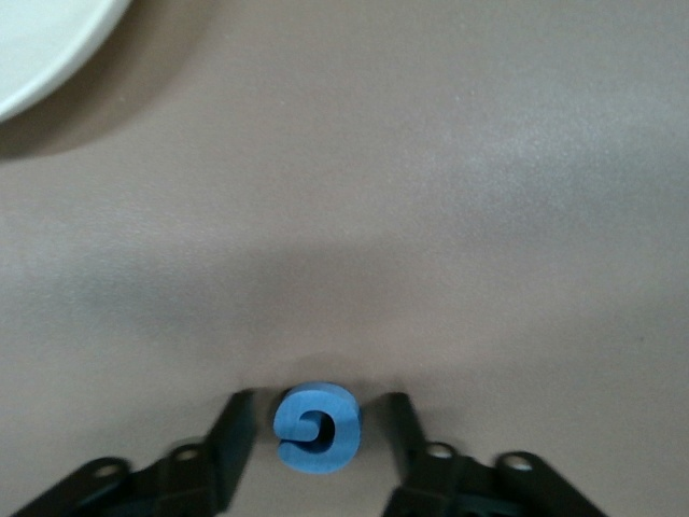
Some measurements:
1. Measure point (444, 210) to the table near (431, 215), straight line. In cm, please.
0.5 cm
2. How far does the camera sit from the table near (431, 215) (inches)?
5.7 in
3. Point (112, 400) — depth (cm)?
15.7 cm
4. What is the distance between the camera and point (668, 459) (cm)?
15.0 cm
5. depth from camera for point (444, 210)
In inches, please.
5.7 in
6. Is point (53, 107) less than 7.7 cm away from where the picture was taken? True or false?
false
